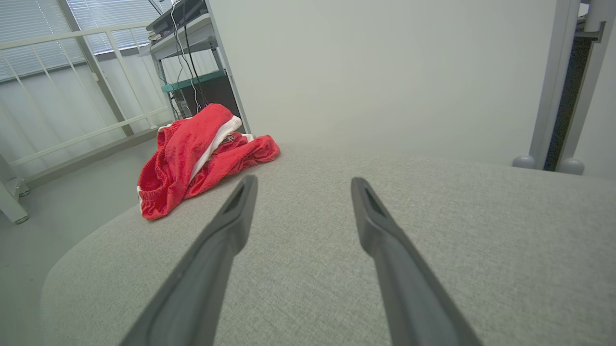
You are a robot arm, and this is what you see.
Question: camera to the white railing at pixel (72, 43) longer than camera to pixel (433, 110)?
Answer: yes

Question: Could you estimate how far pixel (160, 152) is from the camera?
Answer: around 40.3 centimeters

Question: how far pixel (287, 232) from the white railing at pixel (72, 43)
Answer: around 286.4 centimeters

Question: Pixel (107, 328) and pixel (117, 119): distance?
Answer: around 280.6 centimeters

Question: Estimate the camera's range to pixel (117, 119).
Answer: around 232.7 centimeters

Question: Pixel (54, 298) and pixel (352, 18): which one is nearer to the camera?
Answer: pixel (54, 298)

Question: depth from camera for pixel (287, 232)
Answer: around 26.0 centimeters

